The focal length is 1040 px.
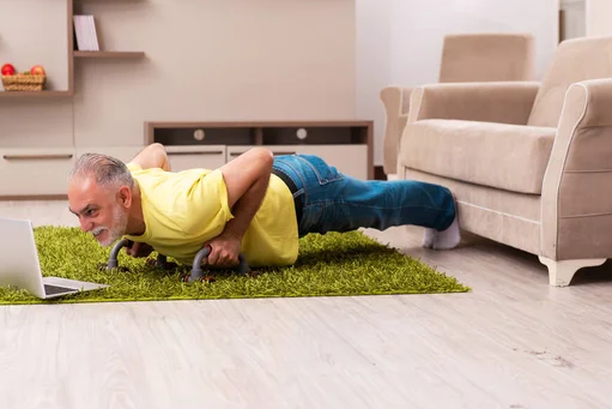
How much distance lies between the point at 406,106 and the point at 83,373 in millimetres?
4227

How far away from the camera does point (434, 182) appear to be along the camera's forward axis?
4.00m

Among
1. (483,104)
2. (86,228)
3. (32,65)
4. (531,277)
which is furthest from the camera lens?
(32,65)

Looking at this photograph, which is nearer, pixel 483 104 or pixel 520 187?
pixel 520 187

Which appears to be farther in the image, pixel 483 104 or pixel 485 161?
pixel 483 104

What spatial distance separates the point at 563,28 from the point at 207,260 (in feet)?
15.9

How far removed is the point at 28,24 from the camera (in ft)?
19.4

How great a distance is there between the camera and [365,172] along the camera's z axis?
19.4 feet

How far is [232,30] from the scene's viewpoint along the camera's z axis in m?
6.03

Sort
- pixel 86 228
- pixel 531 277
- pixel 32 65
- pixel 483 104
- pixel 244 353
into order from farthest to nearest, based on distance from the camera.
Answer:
1. pixel 32 65
2. pixel 483 104
3. pixel 531 277
4. pixel 86 228
5. pixel 244 353

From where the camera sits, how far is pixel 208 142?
5.97m

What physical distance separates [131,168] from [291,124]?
295 cm

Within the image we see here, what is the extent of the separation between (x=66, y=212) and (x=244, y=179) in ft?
8.17

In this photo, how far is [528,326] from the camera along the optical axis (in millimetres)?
2467

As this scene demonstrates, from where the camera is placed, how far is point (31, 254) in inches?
105

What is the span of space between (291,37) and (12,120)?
1.69 meters

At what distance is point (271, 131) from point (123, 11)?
1.09 meters

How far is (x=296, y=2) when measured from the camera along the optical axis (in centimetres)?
608

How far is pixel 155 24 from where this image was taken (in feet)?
19.6

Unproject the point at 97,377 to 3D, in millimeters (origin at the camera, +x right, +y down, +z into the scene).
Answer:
(-404, 334, 2015)

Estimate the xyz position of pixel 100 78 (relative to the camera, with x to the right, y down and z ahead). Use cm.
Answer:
(-119, -72, 598)

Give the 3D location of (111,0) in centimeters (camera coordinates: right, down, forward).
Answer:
(-111, -116, 592)

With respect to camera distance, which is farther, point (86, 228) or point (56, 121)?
point (56, 121)
